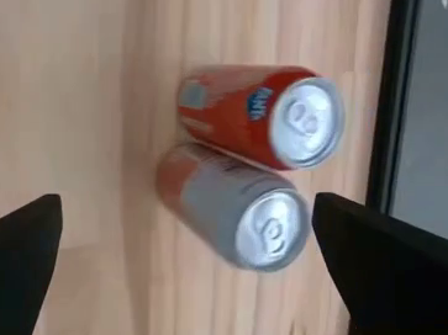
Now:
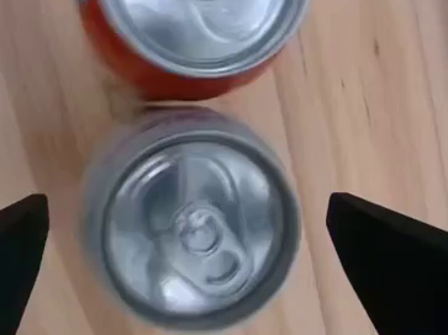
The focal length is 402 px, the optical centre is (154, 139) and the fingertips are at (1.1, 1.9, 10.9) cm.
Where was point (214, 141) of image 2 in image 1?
[286, 192]
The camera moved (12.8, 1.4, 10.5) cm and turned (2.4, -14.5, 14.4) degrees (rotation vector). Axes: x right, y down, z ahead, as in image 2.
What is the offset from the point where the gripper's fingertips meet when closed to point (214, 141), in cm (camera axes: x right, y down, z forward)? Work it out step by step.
In image 1: (286, 192)
Lens distortion: small
Corrected for the turn = (286, 192) rotated by (-2.4, 14.5, -14.4) degrees = (425, 164)
Disparity in x = 425 - 214 = 211 px
Pixels from centre = 425 - 154 = 271 px
Depth = (focal length * move right - pixels from centre * move ahead) / disparity = (402 * 12.8 - 271 * 10.5) / 211 = (5145.6 - 2845.5) / 211 = 2300.1 / 211 = 10.9 cm
Right of the camera = (x - centre x) * depth / focal length = (214 - 154) * 10.9 / 402 = 1.6 cm
Down from the camera = (y - centre y) * depth / focal length = (141 - 139) * 10.9 / 402 = 0.1 cm
From the fingertips = (right, down, depth) - fingertips = (1.6, 0.1, 10.9) - (1.1, 1.9, 10.9) = (0.5, -1.8, 0.0) cm
Between the fingers? maybe
